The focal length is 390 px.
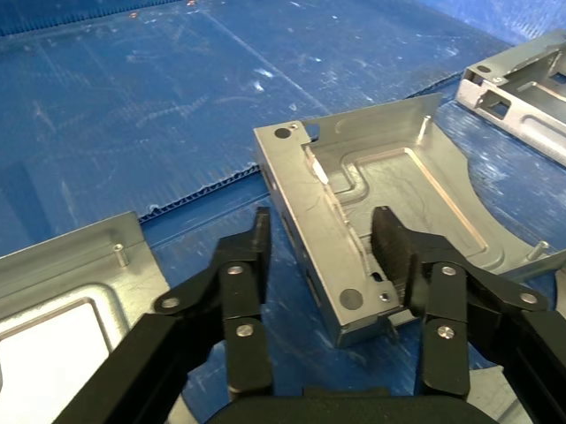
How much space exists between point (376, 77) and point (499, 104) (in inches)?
3.55

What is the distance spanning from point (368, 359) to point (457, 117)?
18.7 cm

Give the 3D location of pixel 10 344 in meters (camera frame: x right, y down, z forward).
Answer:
(-0.114, 0.055, 0.164)

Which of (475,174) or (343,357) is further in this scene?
(475,174)

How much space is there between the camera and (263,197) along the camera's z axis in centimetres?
21.7

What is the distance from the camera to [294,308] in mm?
173

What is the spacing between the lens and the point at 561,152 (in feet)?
0.75

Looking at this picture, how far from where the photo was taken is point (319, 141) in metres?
0.22

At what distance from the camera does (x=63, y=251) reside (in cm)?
17.8

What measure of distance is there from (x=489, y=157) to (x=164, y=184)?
20.0cm

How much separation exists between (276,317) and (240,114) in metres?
0.15

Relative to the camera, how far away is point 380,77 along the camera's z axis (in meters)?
0.29

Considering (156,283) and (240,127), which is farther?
(240,127)

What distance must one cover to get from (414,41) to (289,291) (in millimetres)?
266

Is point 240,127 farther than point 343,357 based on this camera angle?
Yes

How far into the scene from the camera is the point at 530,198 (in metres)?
0.22

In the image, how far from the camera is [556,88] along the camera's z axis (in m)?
0.28

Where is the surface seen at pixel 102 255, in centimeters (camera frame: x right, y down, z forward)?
(-8.7, 2.1, 18.9)

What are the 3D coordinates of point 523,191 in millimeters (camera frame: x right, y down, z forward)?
(144, -12, 222)

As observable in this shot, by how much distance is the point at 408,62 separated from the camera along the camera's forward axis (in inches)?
12.14

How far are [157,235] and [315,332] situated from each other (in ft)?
0.31
